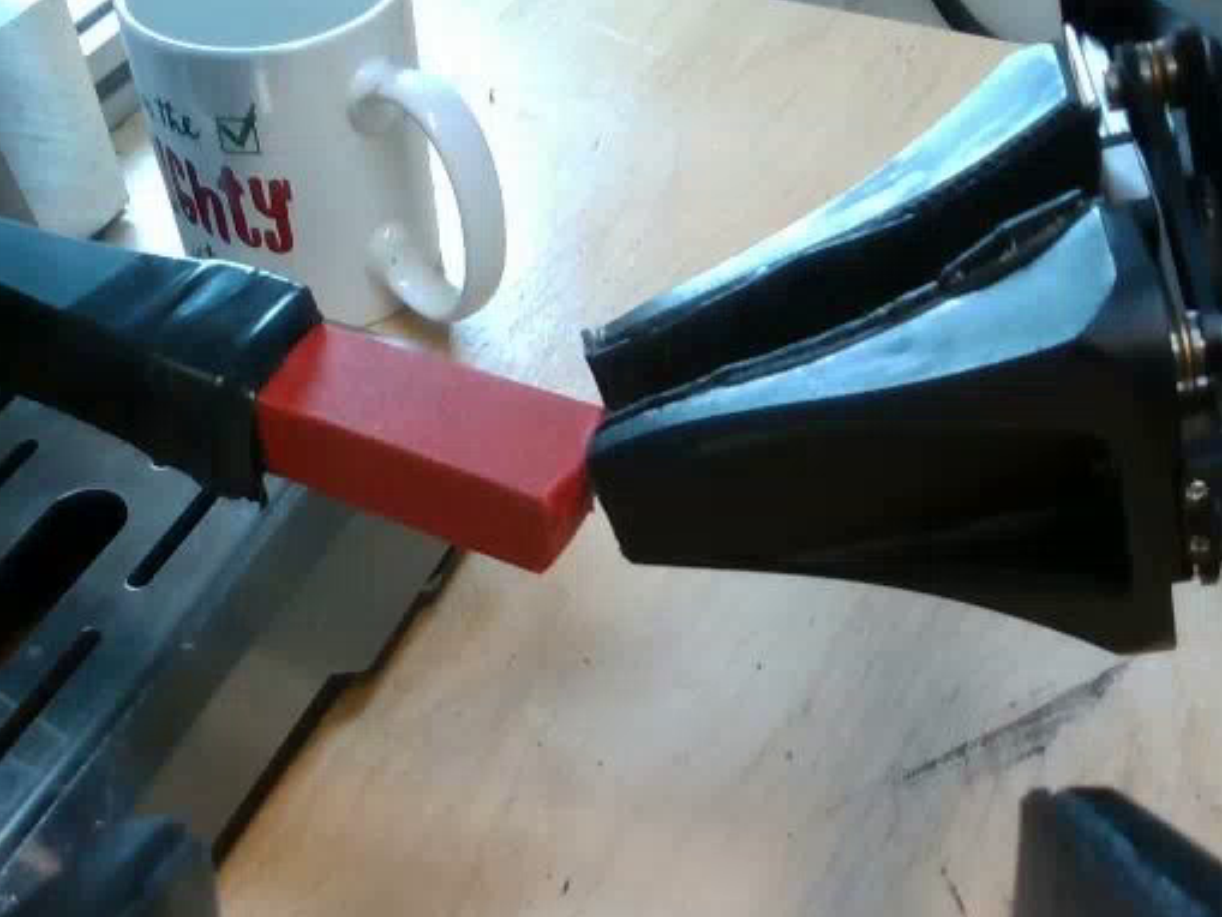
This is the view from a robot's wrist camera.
Which way should the camera pan to bring the white mug to the centre of the view, right or left?
A) right
B) left
B) left
Panning which way, right or left, would bring the white mug through the centre of the view before it exits?
A) right
B) left
B) left
If both were identical tools, which would look smaller to this wrist camera, the red block located at (447, 447) or the white mug?
A) the white mug
B) the red block
A) the white mug
